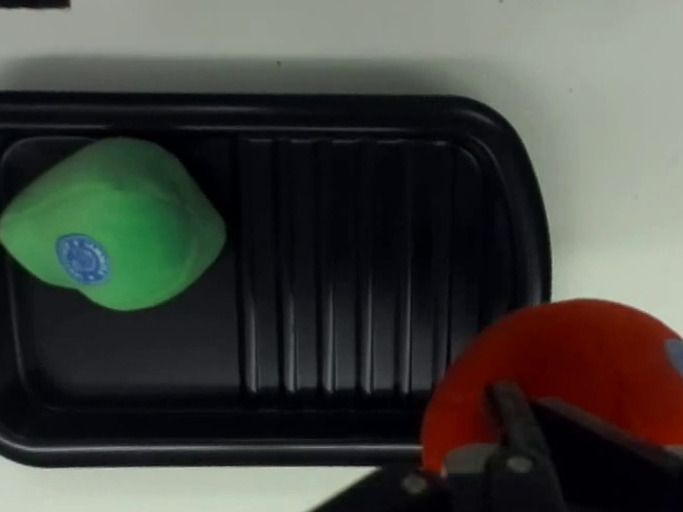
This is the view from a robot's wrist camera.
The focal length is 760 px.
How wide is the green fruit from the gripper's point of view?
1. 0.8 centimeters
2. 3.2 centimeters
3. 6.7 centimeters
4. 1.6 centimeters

3

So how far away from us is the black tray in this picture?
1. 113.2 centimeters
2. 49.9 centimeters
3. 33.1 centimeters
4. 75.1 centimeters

3

